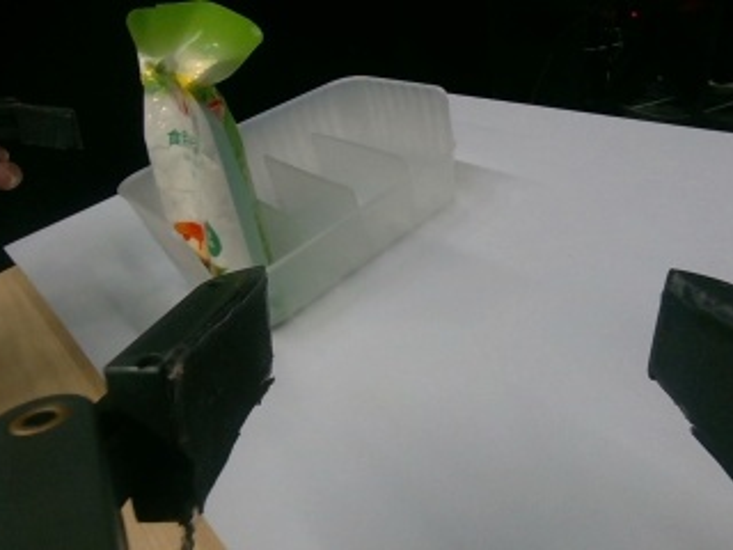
Query: closer to camera: pixel (x=619, y=360) or pixel (x=326, y=253)?
Result: pixel (x=619, y=360)
Query: how far away is pixel (x=207, y=248) from the camera in this shot
In cm, please. Leave out the unit.
Result: 34.1
Query: Give me the depth of pixel (x=296, y=450). In cm, please. Leave out the unit.
Result: 27.3
Query: From the camera's point of view, is pixel (x=257, y=143) or pixel (x=605, y=69) farther away?
Result: pixel (x=605, y=69)
Query: Give me the depth of pixel (x=418, y=113). In cm, please. Leave out the unit.
Result: 43.0
Query: How far apart are pixel (x=605, y=69) and pixel (x=207, y=248) in real space, point to point in cm? Leave out the unit.
Result: 186.8
Query: Calculate the distance from pixel (x=257, y=143) to pixel (x=619, y=360). In cm, please. Leave out the unit.
Result: 33.5
